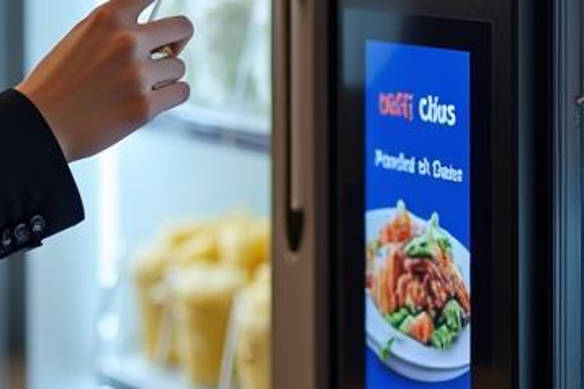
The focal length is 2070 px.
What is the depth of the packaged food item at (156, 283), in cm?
293.6
